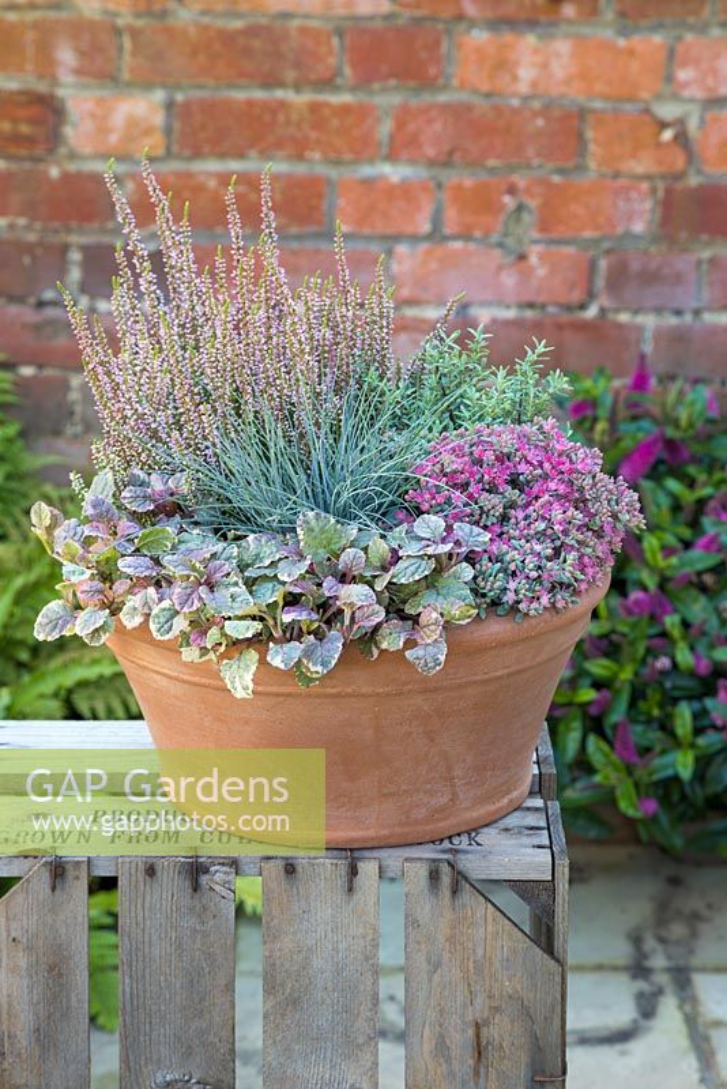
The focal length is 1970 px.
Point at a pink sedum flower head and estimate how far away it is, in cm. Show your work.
Location: (530, 509)
Opposite edges: (432, 447), (609, 564)
Apparent span = sqrt((609 - 432)**2 + (564 - 447)**2) = 212 px
True span ~ 15.1 cm
Distance = focal length * true span / apparent span = 1970 * 15.1 / 212 = 140.3 cm
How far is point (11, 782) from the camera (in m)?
1.516
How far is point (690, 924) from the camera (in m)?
2.228
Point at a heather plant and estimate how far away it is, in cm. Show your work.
Location: (219, 339)
Opposite edges: (86, 372), (388, 296)
Apparent span = sqrt((388 - 86)**2 + (372 - 296)**2) = 311 px
True span ~ 23.0 cm
Distance = focal length * true span / apparent span = 1970 * 23.0 / 311 = 145.7 cm
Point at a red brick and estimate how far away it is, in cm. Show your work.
Location: (230, 55)
Opposite edges: (130, 52), (334, 55)
Apparent span = sqrt((334 - 130)**2 + (55 - 52)**2) = 204 px
True span ~ 22.9 cm
Distance = focal length * true span / apparent span = 1970 * 22.9 / 204 = 221.1 cm
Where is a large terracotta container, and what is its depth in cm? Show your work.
Location: (383, 722)
Opposite edges: (146, 718), (542, 722)
Apparent span = sqrt((542 - 146)**2 + (722 - 718)**2) = 396 px
True span ~ 27.5 cm
Distance = focal length * true span / apparent span = 1970 * 27.5 / 396 = 136.8 cm
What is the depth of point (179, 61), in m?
2.223
